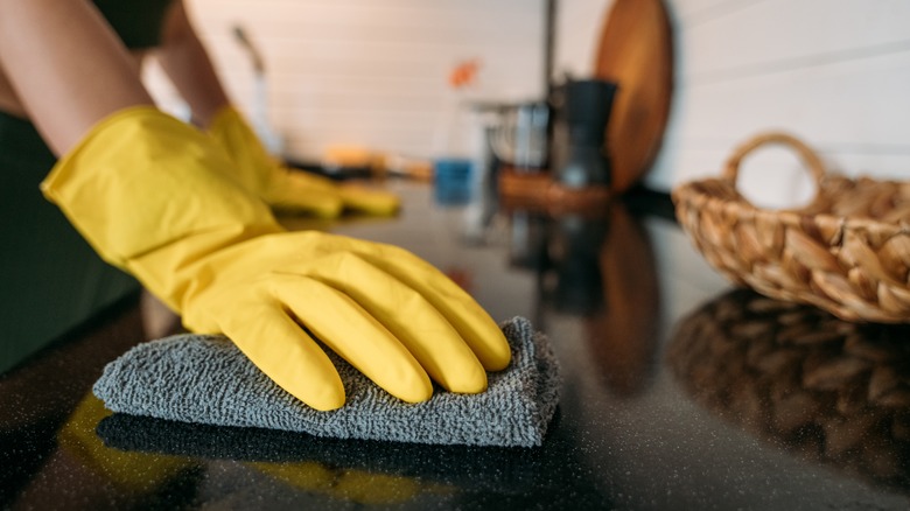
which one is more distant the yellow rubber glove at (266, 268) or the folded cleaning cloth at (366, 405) yellow rubber glove
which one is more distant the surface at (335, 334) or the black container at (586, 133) black container at (586, 133)
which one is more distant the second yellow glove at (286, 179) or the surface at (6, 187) second yellow glove at (286, 179)
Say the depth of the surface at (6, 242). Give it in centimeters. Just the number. 55.3
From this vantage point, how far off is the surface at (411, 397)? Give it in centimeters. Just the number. 31.3
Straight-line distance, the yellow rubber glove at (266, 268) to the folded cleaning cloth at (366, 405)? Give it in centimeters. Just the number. 11.6
